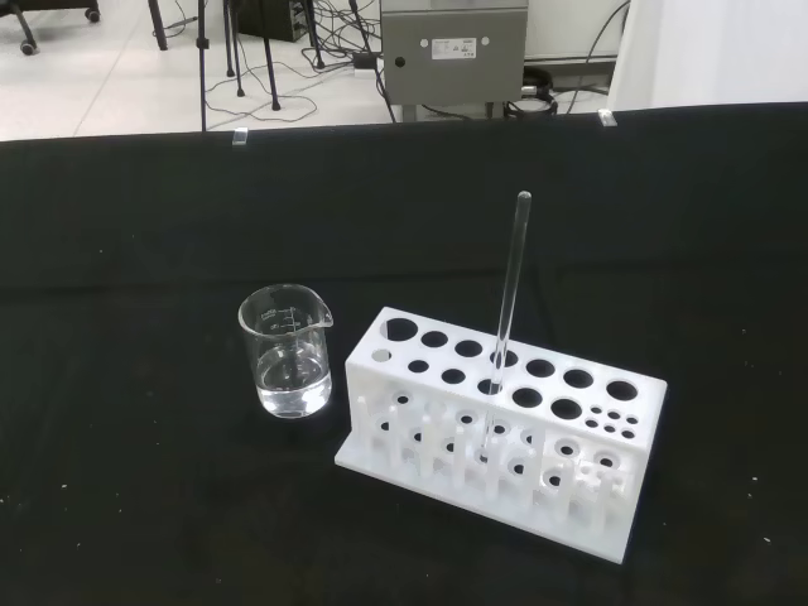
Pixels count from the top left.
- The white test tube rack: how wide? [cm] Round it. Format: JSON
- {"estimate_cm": 13}
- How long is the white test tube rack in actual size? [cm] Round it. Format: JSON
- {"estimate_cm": 23}
